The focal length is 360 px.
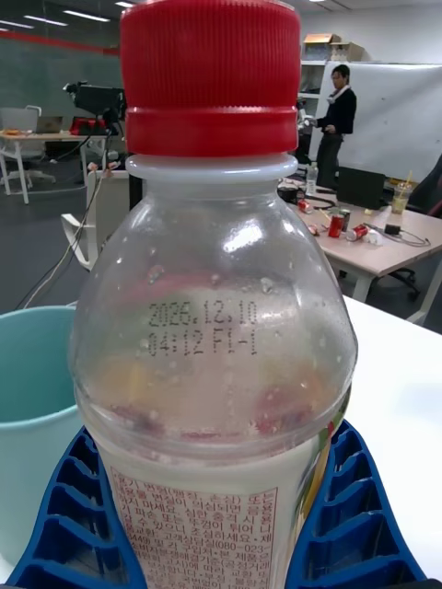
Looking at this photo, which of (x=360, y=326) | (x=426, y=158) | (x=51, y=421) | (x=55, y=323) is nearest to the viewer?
(x=51, y=421)

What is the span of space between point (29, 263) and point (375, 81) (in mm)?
5348

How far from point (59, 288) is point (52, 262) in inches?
18.27

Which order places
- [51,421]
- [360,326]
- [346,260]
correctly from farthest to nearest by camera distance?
[346,260]
[360,326]
[51,421]

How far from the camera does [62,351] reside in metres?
0.402

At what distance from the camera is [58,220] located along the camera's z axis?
379.5 cm

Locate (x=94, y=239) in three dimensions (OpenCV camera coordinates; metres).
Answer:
(-0.650, -0.295, 1.876)

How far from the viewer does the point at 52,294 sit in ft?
8.034

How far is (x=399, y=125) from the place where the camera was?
517.6cm

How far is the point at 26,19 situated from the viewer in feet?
18.057

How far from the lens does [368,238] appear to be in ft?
5.399

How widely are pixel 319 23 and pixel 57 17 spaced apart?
442.4cm

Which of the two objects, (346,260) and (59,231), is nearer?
(346,260)

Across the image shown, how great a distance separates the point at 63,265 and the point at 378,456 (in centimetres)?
281.4

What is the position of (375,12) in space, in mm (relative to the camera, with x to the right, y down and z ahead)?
(2490, -4544, 5724)

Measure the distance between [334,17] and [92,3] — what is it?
13.566ft

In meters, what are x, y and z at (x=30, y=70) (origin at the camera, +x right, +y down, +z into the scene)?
(-3.024, -3.628, 5.735)

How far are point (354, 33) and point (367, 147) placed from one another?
7.033 feet

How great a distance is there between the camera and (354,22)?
234.25 inches

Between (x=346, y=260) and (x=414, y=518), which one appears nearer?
(x=414, y=518)

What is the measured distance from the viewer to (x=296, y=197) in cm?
214.6

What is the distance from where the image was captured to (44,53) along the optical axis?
5822 mm

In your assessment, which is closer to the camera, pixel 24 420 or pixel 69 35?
pixel 24 420
